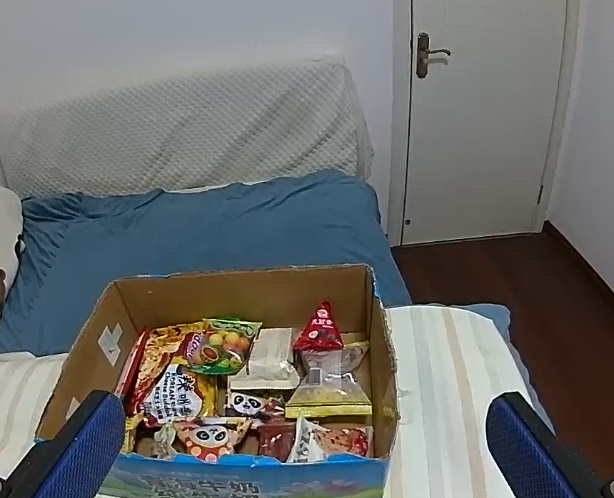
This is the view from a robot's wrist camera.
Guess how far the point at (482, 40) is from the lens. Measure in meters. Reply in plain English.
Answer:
The camera sees the point at (482, 40) at a depth of 1.610 m.
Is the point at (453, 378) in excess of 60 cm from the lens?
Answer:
No.
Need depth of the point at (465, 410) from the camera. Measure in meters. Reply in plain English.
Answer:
The range from the camera to the point at (465, 410) is 0.437 m.
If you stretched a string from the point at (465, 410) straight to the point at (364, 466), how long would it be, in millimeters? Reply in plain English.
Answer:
As the crow flies, the point at (465, 410) to the point at (364, 466) is 182 mm.
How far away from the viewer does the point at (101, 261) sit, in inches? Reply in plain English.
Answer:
From where the picture was taken, the point at (101, 261) is about 51.9 in away.
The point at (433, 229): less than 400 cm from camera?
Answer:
Yes.
